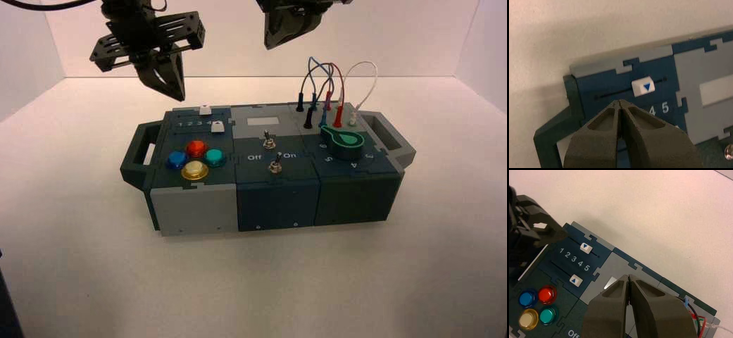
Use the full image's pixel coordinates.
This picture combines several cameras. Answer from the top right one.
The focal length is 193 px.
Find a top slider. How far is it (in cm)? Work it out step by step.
Pixel: (643, 86)
Edges: (632, 89), (653, 83)
Span in pixels = √((653 − 632)² + (89 − 83)²) = 22 px
Real span ≈ 2.0 cm
Distance = focal length × real span / span in pixels = 193 × 2.0 / 22 = 17.5 cm
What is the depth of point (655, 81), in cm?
18.6
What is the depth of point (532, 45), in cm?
23.8
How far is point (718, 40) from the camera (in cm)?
20.2
